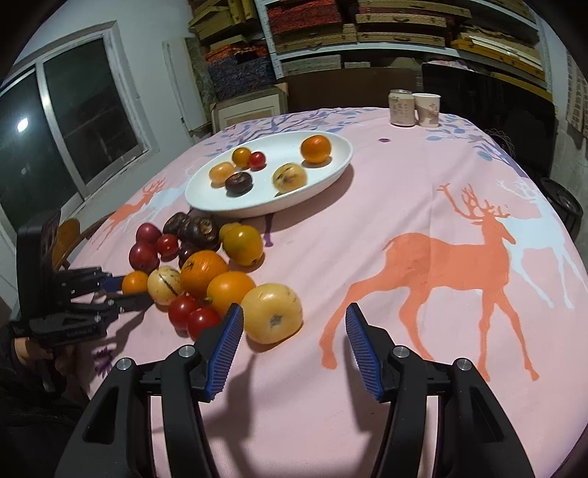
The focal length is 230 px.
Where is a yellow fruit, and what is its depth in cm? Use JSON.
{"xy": [272, 313], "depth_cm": 14.0}
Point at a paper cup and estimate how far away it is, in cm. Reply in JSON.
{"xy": [427, 109], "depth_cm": 39.5}
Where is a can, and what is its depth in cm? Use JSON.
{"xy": [401, 109], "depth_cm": 41.5}
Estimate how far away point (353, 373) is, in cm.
12.4
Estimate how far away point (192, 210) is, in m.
0.326
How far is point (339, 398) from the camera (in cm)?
11.3
